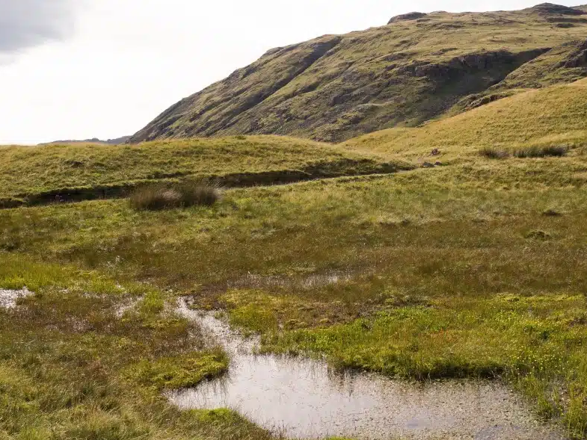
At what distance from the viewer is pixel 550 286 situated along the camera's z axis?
68.6ft

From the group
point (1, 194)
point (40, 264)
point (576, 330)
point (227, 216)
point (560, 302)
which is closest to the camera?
point (576, 330)

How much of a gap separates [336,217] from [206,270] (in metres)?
12.7

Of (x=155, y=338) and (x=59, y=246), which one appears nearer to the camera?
(x=155, y=338)

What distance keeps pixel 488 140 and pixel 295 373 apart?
197 ft

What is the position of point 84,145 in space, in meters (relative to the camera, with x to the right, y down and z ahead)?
(-22.77, -8.37, 61.54)

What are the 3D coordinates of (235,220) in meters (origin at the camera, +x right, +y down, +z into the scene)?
(-3.85, -0.08, 37.65)

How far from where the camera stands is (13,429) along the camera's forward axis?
32.8 ft

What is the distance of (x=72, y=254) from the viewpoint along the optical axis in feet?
102

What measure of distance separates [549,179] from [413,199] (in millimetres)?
13170

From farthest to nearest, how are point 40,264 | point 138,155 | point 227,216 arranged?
point 138,155 → point 227,216 → point 40,264

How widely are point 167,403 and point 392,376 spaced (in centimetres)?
569

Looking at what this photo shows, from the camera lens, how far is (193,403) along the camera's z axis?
537 inches

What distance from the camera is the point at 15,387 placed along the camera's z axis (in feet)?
40.5

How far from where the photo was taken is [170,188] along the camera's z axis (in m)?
45.7

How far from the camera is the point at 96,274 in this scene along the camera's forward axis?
26.9 m

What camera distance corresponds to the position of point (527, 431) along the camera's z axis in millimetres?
11308

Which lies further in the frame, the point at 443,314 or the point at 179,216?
the point at 179,216

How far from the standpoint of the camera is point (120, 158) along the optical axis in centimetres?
5448

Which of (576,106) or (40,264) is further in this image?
(576,106)

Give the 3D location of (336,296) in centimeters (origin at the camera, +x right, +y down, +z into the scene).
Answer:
(174, 300, 2179)

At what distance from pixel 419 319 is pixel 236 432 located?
9.05 metres

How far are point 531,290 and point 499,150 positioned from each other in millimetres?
41995
